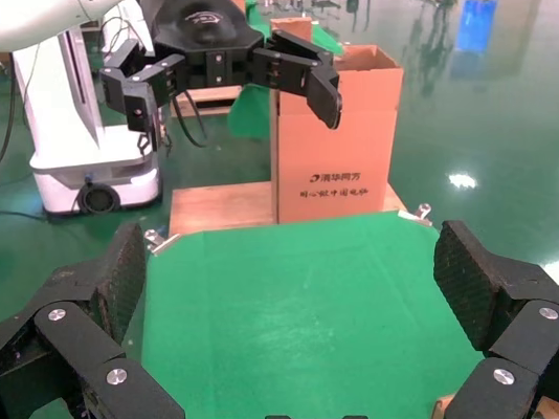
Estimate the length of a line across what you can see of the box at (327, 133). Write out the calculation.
Real size ≈ 42.3 cm
Edges: (271, 134), (394, 132)
Size in the image = √((394 − 271)² + (134 − 132)²) = 123 px
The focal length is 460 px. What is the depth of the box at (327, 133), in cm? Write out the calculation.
Depth = focal length × real size ÷ size in the image = 460 × 42.3 ÷ 123 = 158.2 cm
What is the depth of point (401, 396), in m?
0.636
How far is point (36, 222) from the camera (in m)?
2.360
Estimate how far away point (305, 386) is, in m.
0.658
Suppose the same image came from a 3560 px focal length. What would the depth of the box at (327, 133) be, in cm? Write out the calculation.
Depth = focal length × real size ÷ size in the image = 3560 × 42.3 ÷ 123 = 1224.3 cm
